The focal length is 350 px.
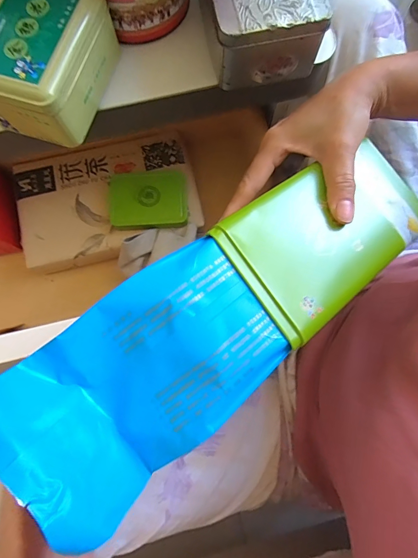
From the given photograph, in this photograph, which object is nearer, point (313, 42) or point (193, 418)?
point (193, 418)

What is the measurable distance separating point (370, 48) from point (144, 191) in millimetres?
288

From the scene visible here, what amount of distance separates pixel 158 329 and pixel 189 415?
0.051 metres

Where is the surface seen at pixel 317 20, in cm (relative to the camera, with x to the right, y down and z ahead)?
(7.9, -18.9, 24.5)

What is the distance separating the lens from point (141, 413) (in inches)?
8.53

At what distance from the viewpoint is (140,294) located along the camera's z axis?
209 millimetres

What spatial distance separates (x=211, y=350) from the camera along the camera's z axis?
0.210 metres

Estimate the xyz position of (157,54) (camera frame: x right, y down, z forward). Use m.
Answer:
(-0.050, -0.216, 0.324)

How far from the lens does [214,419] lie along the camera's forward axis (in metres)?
0.208

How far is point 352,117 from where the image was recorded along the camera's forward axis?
25.6cm

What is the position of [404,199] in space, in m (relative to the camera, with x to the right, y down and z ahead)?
(0.156, -0.064, 0.279)

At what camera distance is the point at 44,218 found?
45.0cm

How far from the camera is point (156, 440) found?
214mm

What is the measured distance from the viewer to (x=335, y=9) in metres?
0.324

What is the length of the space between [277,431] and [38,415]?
0.276m

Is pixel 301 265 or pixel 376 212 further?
pixel 376 212

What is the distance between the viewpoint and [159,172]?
45.5cm

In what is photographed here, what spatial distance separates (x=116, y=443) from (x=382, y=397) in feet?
0.588

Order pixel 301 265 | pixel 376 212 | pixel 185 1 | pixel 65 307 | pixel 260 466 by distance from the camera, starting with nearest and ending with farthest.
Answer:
pixel 301 265 → pixel 376 212 → pixel 185 1 → pixel 260 466 → pixel 65 307

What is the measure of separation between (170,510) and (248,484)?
0.307 feet

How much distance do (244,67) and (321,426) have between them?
12.91 inches

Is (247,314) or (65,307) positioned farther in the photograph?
(65,307)

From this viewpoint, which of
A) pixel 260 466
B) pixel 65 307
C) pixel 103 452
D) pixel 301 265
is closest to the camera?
pixel 103 452
